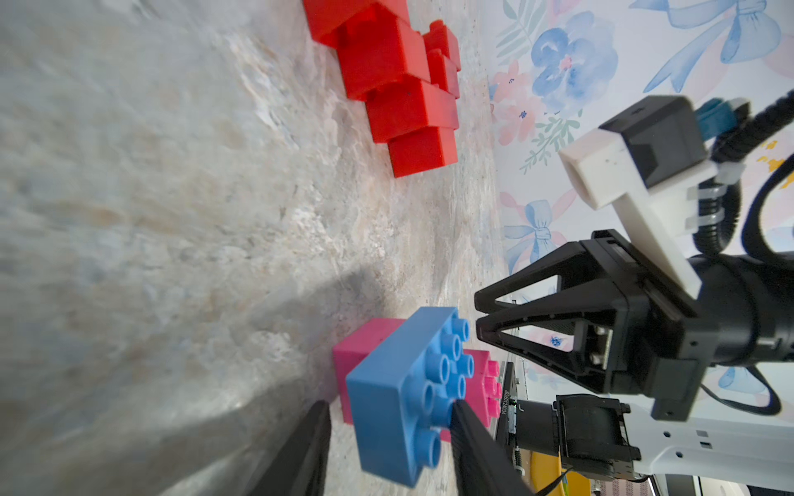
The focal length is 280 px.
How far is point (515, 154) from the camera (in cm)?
58.2
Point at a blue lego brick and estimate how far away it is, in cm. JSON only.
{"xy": [406, 385], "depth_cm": 8.1}
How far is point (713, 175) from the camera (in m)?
0.120
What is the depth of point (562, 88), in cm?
52.3
